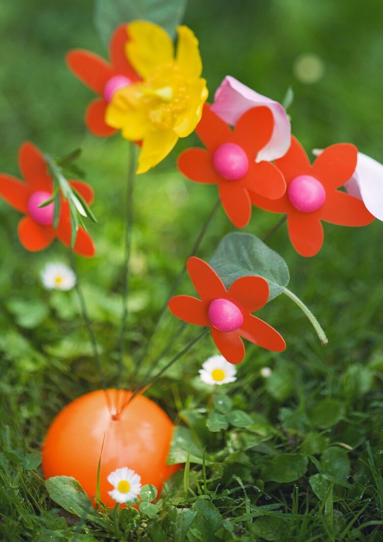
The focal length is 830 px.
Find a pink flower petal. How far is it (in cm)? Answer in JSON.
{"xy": [244, 101], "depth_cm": 44.6}
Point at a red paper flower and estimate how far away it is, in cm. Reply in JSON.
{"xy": [316, 195], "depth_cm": 44.7}
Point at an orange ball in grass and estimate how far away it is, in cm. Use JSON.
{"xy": [120, 441], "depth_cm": 47.7}
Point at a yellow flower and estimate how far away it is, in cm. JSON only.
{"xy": [159, 92], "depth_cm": 44.0}
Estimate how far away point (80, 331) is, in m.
0.600
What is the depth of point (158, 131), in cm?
46.0
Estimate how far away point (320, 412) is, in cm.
53.2
